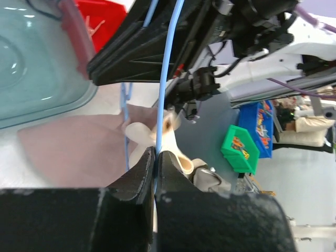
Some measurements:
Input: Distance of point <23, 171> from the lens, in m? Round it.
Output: 0.34 meters.
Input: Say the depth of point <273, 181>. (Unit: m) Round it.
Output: 2.41 meters.
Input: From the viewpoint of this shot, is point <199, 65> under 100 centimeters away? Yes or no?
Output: Yes.
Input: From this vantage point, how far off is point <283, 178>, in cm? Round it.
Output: 238 centimeters.
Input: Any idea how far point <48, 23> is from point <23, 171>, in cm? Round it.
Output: 28 centimeters.
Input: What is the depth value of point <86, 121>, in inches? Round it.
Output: 17 inches.
